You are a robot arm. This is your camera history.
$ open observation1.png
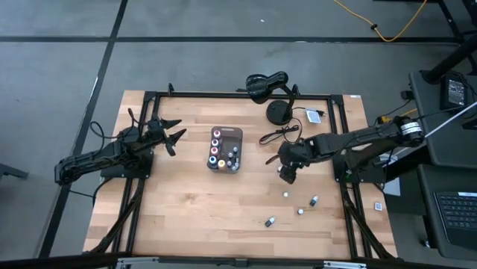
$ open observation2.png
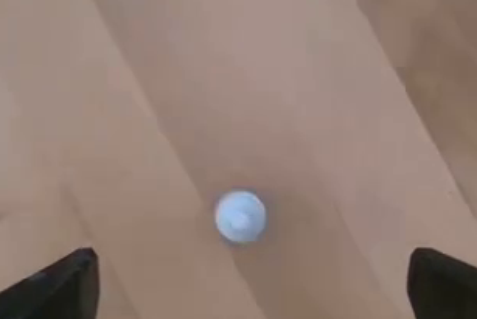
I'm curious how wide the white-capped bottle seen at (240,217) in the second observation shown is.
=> approx. 0.7 in
